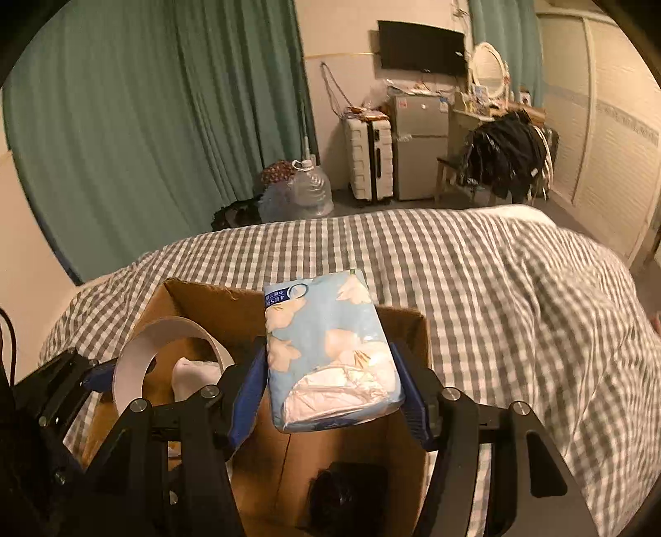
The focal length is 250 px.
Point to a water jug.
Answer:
[309, 190]

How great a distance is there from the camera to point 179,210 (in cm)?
133.9

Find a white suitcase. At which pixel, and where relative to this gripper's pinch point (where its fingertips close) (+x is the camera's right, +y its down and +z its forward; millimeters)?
[372,153], offset (269, -845, 1392)

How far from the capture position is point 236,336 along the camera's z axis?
0.732 ft

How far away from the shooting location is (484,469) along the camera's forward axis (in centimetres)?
13.8

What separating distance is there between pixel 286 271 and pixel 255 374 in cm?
26.6

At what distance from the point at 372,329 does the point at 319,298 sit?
0.088ft

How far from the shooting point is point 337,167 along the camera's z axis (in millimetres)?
1987

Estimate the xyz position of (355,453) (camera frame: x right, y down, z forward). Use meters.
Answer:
(0.021, 0.156, 0.184)

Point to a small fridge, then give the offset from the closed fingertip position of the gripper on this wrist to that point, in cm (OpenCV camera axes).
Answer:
[421, 145], offset (62.7, -94.7, 138.8)

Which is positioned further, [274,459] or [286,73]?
[286,73]

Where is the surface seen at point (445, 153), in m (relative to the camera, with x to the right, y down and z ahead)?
(0.837, -0.898, 1.560)

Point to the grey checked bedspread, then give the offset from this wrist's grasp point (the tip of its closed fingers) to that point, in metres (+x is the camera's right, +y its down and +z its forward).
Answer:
[495,289], offset (0.204, -0.020, 0.139)

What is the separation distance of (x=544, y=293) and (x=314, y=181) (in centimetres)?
137.6

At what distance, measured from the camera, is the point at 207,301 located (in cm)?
19.4

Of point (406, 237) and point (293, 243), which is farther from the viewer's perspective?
point (293, 243)

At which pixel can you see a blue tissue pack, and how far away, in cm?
(326, 343), 9.6 cm

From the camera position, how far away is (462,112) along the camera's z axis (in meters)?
1.409

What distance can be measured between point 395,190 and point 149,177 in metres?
1.640

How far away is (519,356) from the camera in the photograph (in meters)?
0.202

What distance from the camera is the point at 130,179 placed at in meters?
0.867

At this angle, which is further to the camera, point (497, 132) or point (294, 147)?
point (294, 147)
